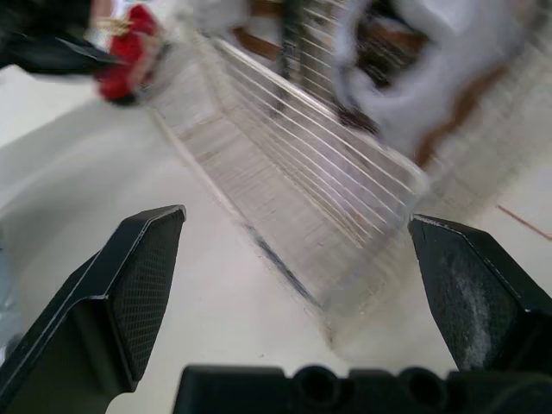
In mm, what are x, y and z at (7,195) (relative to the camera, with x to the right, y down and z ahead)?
(-333, -15, 410)

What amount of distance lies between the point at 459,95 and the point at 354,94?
41 millimetres

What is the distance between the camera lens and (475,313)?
70mm

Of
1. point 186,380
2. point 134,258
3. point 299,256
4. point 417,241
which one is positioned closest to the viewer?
point 186,380

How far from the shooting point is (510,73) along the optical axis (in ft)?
0.46

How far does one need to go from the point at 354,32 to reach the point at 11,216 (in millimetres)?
430

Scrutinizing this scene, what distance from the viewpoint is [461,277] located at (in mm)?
75

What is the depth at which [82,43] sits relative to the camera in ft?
0.80

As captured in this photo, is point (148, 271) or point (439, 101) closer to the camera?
point (148, 271)

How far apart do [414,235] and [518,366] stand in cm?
4.4

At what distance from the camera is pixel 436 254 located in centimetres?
8.6

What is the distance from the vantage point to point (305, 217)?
0.981 ft

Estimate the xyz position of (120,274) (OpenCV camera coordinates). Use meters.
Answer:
(-0.030, 0.013, 0.063)

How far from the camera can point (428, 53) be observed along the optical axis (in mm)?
120

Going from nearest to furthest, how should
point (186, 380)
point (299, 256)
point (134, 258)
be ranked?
point (186, 380) → point (134, 258) → point (299, 256)

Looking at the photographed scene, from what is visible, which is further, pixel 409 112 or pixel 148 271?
pixel 409 112

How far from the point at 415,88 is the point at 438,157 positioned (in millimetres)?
40

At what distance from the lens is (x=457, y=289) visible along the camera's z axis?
7.6cm

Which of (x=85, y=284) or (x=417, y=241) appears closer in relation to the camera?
(x=85, y=284)

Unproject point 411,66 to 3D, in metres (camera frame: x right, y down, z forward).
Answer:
(0.051, -0.053, 0.124)

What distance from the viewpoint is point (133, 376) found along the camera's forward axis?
69mm
